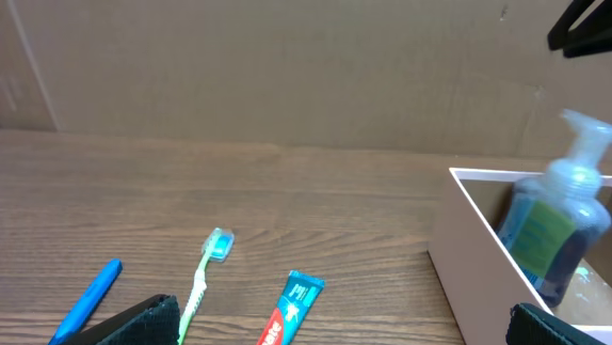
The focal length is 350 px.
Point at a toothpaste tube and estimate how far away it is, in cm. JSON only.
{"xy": [304, 286], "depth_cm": 31.5}
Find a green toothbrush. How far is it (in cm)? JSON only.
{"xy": [216, 247], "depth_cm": 35.3}
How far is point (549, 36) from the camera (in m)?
0.254
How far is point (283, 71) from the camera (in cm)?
54.6
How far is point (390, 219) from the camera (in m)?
0.437
